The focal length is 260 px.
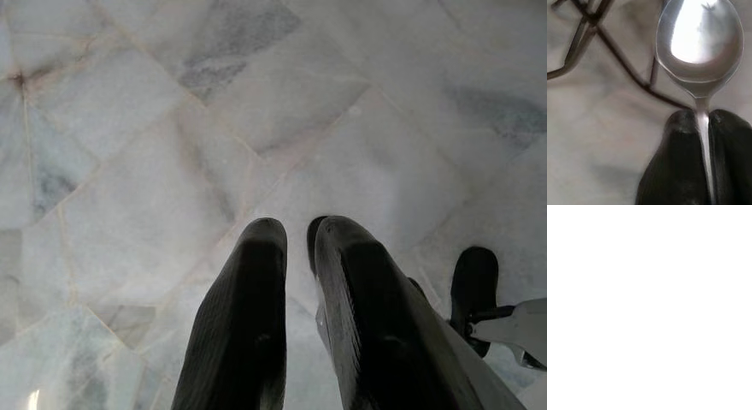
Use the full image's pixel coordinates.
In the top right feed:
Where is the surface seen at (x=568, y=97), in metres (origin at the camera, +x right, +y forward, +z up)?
(-0.265, 0.854, 0.016)

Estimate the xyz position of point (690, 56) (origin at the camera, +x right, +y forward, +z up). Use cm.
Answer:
(1.9, 11.7, 2.1)

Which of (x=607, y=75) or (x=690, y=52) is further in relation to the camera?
(x=607, y=75)

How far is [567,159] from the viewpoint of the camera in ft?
2.508

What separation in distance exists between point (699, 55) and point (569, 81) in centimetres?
82.4

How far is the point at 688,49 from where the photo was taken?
0.117 m

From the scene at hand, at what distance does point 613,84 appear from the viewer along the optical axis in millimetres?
878

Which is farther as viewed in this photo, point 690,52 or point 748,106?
point 748,106

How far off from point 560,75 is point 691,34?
67.7 centimetres

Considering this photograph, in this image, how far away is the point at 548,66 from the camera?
91.1 centimetres

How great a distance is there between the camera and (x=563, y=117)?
2.698 feet

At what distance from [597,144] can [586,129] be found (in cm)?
6.1

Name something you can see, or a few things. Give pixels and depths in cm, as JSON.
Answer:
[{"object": "metal spoon", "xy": [699, 35], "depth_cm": 11.6}]

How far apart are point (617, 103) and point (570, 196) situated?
308 millimetres

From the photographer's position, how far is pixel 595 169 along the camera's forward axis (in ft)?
2.456

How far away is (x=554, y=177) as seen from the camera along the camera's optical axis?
2.420 feet

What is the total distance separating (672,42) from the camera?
0.119 metres
